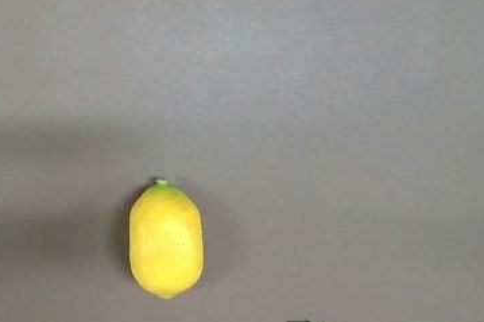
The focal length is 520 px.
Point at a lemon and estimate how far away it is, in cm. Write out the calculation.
Pixel: (167, 239)
Edges: (166, 181), (166, 298)
Apparent span = 298 − 181 = 117 px
Real span ≈ 9.0 cm
Depth = focal length × real span / apparent span = 520 × 9.0 / 117 = 40.0 cm
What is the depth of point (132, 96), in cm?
43.0
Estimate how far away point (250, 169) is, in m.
0.439
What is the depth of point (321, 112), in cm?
43.6
